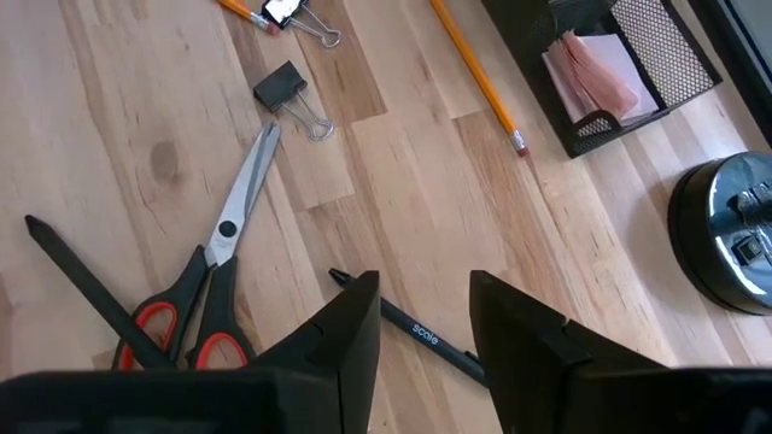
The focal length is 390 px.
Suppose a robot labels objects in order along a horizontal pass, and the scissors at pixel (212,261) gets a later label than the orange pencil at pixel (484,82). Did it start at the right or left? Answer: right
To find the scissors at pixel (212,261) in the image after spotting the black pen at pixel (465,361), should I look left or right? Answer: left
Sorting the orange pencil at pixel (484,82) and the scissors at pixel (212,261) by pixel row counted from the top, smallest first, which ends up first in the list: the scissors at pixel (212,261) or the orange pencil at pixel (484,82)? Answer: the orange pencil
